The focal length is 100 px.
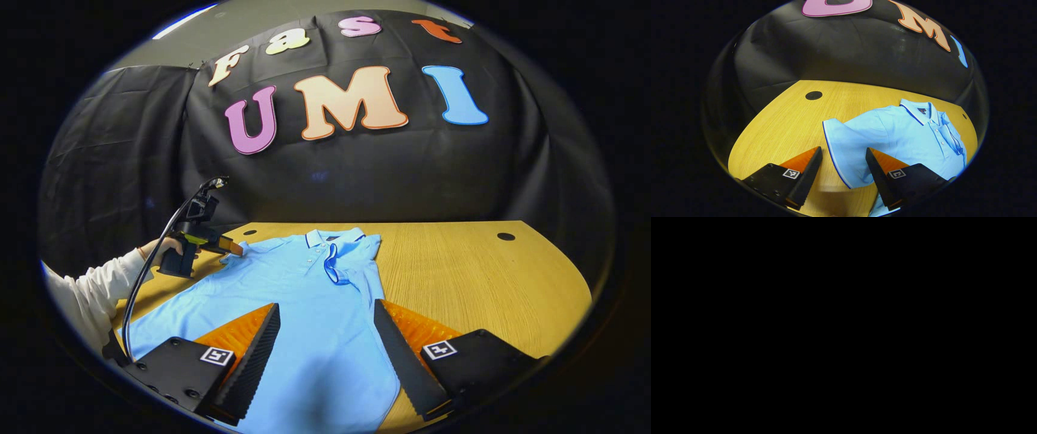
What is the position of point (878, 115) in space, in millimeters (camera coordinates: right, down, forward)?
(82, 14, 213)

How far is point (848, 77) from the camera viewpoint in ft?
1.152

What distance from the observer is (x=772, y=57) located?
0.887 ft

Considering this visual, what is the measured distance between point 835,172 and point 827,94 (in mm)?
235

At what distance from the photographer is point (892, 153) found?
0.134 m

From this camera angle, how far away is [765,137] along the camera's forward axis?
0.459 feet

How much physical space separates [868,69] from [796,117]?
0.296 metres

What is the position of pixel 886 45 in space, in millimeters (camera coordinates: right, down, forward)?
(145, -251, 234)

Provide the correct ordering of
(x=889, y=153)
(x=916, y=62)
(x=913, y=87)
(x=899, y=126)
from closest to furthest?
(x=889, y=153), (x=899, y=126), (x=916, y=62), (x=913, y=87)

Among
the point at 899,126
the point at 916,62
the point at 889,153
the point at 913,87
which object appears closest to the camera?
the point at 889,153

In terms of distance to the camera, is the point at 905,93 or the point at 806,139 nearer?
the point at 806,139

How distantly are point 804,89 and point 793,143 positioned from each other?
0.228 metres

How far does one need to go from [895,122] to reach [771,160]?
10.49 inches

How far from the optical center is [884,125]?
0.190 meters

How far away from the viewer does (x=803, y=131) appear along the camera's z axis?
0.165m

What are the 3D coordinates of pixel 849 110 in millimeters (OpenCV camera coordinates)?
(13, -1, 229)

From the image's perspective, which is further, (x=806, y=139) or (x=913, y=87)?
(x=913, y=87)

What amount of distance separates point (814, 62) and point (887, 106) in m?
0.311

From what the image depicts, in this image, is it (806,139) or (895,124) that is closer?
(806,139)

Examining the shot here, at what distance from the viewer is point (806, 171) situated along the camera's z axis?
76 millimetres

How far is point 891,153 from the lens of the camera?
0.135 metres

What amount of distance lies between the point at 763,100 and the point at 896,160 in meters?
0.657

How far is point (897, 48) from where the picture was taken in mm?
232
